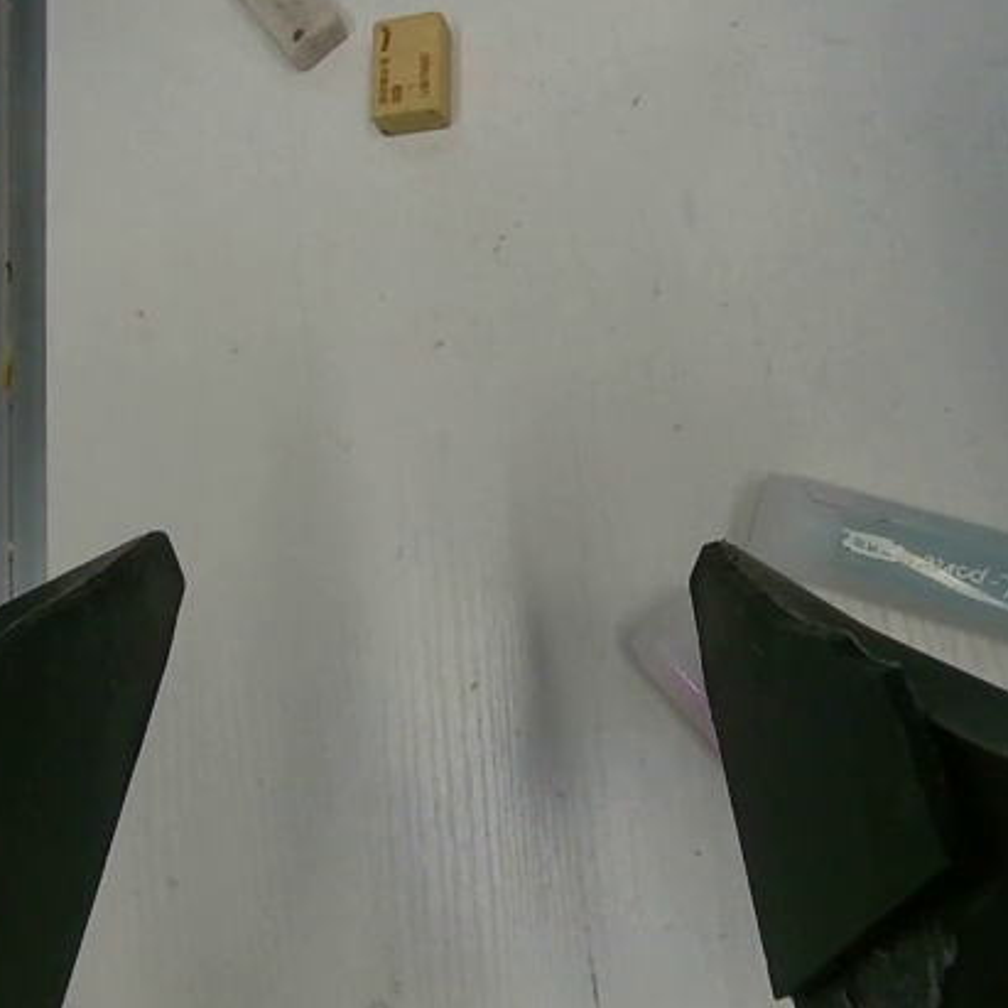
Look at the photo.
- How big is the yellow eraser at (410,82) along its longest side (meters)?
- About 0.035m.
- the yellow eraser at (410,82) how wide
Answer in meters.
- Close to 0.023m.
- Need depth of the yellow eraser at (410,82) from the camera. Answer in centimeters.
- 28.2cm, roughly.
